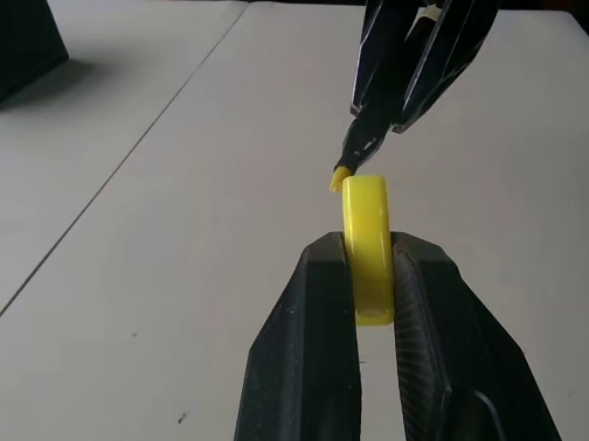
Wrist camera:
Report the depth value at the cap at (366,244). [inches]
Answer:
I'd estimate 3.6 in.
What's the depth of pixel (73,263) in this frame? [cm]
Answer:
Roughly 24.1 cm from the viewpoint.
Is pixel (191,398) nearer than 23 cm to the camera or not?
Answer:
Yes
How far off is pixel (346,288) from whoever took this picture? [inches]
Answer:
2.9 in from the camera.
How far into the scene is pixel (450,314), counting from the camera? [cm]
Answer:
Roughly 6.7 cm from the viewpoint.
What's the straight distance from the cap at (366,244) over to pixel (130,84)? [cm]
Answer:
They're about 37.0 cm apart.
